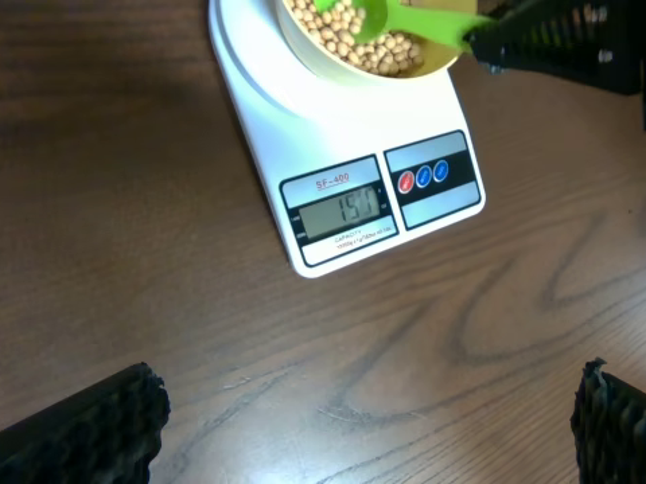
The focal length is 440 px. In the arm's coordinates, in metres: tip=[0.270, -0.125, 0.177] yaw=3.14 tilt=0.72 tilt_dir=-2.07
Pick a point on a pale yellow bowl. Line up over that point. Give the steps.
Pale yellow bowl: at (323, 62)
Spot straight below the gripper: (254, 342)
Error right in the picture ≈ 0.017 m
Error up in the picture ≈ 0.145 m
Picture right, in the arm's axes = (cos(yaw), sin(yaw)) = (cos(3.14), sin(3.14)) = (-1.000, 0.002)
Picture up, in the arm's axes = (-sin(yaw), cos(yaw)) = (-0.002, -1.000)
Move = error right × picture right + error up × picture up = 0.017 × (-1.000, 0.002) + 0.145 × (-0.002, -1.000) = (-0.017, -0.145) m
New position = tip + move = (0.270, -0.125) + (-0.017, -0.145) = (0.253, -0.270) m
Length of the move = √((-0.017)² + (-0.145)²) = 0.146 m
Lined up already (within 0.02 m)? 0.146 ≥ 0.02, so no
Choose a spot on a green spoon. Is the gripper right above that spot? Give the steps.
Green spoon: at (440, 26)
Spot straight below the gripper: (254, 342)
Error right in the picture ≈ 0.072 m
Error up in the picture ≈ 0.164 m
Picture right, in the arm's axes = (cos(yaw), sin(yaw)) = (cos(3.14), sin(3.14)) = (-1.000, 0.002)
Picture up, in the arm's axes = (-sin(yaw), cos(yaw)) = (-0.002, -1.000)
Move = error right × picture right + error up × picture up = 0.072 × (-1.000, 0.002) + 0.164 × (-0.002, -1.000) = (-0.072, -0.164) m
New position = tip + move = (0.270, -0.125) + (-0.072, -0.164) = (0.198, -0.289) m
Length of the move = √((-0.072)² + (-0.164)²) = 0.179 m
Lined up (within 0.02 m)? 0.179 ≥ 0.02, so no
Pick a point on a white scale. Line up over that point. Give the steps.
White scale: at (362, 149)
Spot straight below the gripper: (254, 342)
Error right in the picture ≈ 0.059 m
Error up in the picture ≈ 0.122 m
Picture right, in the arm's axes = (cos(yaw), sin(yaw)) = (cos(3.14), sin(3.14)) = (-1.000, 0.002)
Picture up, in the arm's axes = (-sin(yaw), cos(yaw)) = (-0.002, -1.000)
Move = error right × picture right + error up × picture up = 0.059 × (-1.000, 0.002) + 0.122 × (-0.002, -1.000) = (-0.059, -0.122) m
New position = tip + move = (0.270, -0.125) + (-0.059, -0.122) = (0.211, -0.247) m
Length of the move = √((-0.059)² + (-0.122)²) = 0.136 m
Lined up already (within 0.02 m)? 0.136 ≥ 0.02, so no
